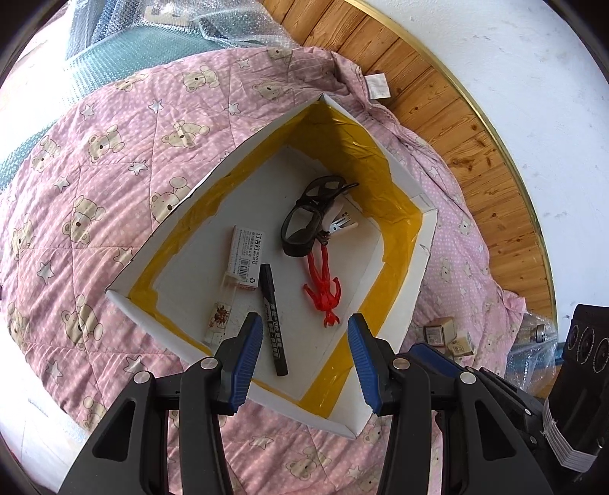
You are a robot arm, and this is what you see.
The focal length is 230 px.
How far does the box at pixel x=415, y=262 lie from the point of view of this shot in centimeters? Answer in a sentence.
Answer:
Along the camera's viewing axis, the box at pixel x=415, y=262 is 25 cm out.
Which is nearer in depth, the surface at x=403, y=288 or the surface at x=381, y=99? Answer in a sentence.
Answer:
Comparing the surface at x=403, y=288 with the surface at x=381, y=99, the nearer to the camera is the surface at x=403, y=288.
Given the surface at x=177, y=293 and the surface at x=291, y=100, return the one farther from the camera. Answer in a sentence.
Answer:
Of the surface at x=177, y=293 and the surface at x=291, y=100, the one sitting further away is the surface at x=291, y=100.
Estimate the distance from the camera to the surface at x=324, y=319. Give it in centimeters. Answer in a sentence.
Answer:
The estimated depth of the surface at x=324, y=319 from the camera is 29 cm.
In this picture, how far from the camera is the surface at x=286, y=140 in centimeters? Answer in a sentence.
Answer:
The surface at x=286, y=140 has a depth from the camera of 30 cm.
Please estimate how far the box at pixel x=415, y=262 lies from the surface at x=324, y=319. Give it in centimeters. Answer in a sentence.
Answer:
Between the box at pixel x=415, y=262 and the surface at x=324, y=319, the distance is 13 cm.
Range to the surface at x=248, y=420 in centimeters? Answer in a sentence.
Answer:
From the viewpoint of this photo, the surface at x=248, y=420 is 22 cm away.
